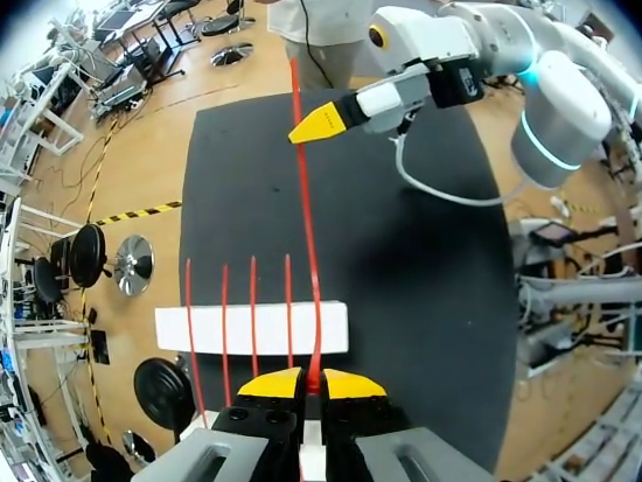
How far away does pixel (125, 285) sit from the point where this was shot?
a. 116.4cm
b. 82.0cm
a

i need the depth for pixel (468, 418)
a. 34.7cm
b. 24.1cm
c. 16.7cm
a

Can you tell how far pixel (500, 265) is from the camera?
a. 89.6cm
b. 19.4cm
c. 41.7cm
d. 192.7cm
c

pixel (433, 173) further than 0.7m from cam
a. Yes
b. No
b

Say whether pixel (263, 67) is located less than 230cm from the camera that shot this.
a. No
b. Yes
b

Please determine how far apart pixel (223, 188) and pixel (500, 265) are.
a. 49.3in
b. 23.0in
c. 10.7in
b

